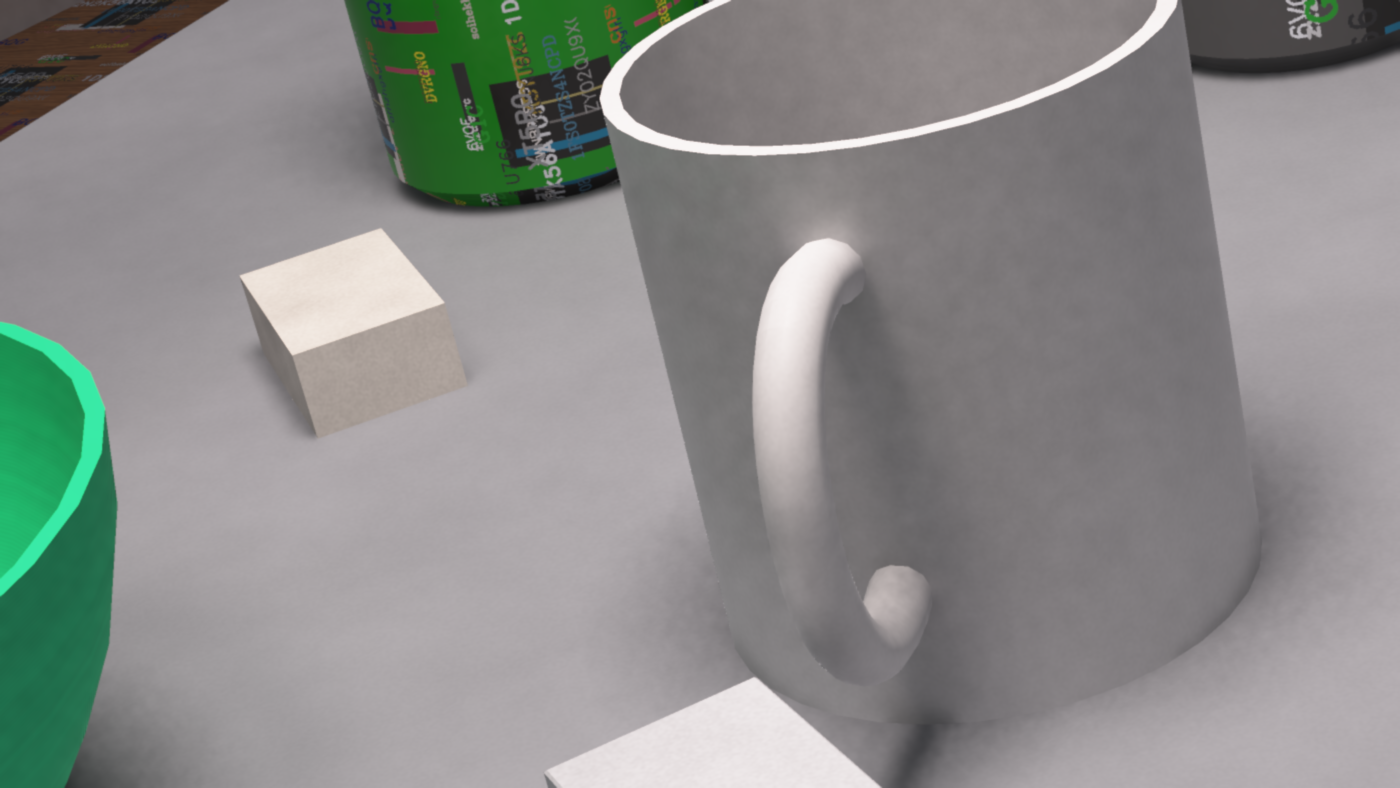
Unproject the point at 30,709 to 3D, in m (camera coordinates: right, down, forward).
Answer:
(-0.090, 0.043, 0.381)

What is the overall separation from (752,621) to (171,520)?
157mm

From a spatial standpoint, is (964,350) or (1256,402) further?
(1256,402)

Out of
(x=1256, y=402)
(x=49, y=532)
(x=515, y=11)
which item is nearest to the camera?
(x=49, y=532)

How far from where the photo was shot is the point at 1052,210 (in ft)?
1.303

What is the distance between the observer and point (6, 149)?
80.1 centimetres

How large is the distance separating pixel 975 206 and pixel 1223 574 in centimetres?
8.2

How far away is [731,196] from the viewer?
401mm

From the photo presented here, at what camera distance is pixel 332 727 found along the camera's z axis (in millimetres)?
470

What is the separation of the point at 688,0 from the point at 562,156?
0.161ft

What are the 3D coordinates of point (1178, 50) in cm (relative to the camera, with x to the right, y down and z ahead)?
(7.0, -5.0, 41.3)

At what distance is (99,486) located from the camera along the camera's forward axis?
1.320ft

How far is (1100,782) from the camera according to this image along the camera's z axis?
408 millimetres

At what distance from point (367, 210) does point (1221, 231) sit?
0.730 ft

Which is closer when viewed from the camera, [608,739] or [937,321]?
[937,321]

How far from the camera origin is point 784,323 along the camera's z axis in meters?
0.378

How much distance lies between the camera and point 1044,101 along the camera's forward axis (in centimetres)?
39.1
